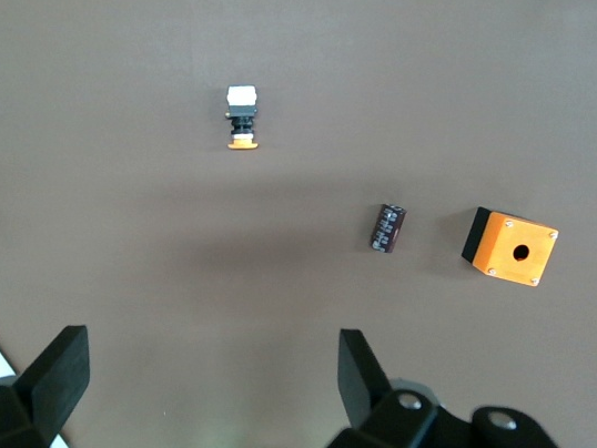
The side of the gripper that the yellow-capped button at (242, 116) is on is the right.
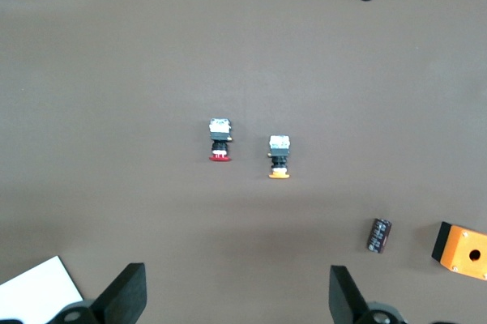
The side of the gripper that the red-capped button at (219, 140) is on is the left.
